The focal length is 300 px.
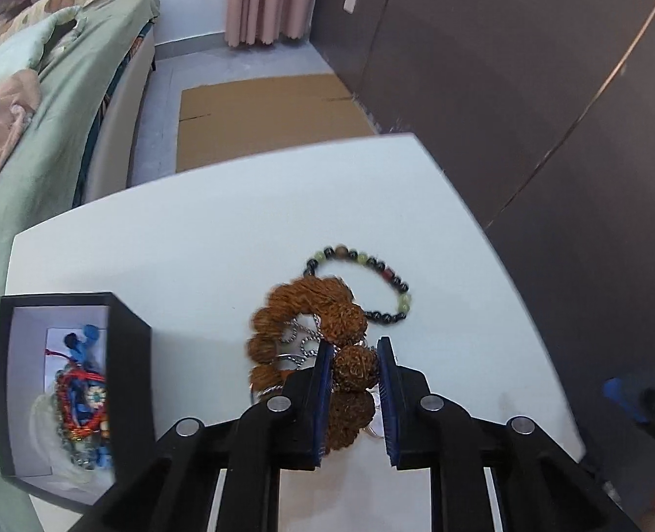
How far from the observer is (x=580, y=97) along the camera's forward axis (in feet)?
1.056

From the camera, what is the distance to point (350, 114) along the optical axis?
40.60 inches

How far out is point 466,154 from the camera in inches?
25.47

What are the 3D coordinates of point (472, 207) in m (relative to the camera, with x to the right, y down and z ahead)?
(0.360, -0.148, 0.679)

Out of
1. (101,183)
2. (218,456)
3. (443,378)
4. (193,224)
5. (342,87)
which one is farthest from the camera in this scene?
(342,87)

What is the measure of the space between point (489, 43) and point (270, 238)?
66.1 centimetres

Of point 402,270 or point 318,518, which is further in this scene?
point 402,270

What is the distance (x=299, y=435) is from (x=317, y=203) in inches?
7.60

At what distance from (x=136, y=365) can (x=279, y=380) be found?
0.279 ft

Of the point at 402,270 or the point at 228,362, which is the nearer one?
the point at 228,362

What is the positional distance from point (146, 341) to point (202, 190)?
0.128 m

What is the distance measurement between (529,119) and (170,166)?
0.961 metres

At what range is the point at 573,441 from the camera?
6.19 inches

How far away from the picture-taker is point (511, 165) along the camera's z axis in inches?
20.88

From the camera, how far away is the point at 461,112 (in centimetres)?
61.7

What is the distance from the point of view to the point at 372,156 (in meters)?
0.272

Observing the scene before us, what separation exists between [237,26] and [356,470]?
1.632 metres

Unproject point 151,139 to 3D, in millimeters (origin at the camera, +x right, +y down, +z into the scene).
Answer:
(-628, -445, 863)

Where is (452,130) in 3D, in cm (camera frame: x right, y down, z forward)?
(31.3, -35.2, 66.9)

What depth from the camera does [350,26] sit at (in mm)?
944

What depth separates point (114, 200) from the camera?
21.3cm

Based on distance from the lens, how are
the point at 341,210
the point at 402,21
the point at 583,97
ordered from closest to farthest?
the point at 341,210, the point at 583,97, the point at 402,21

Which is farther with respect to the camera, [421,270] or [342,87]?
[342,87]
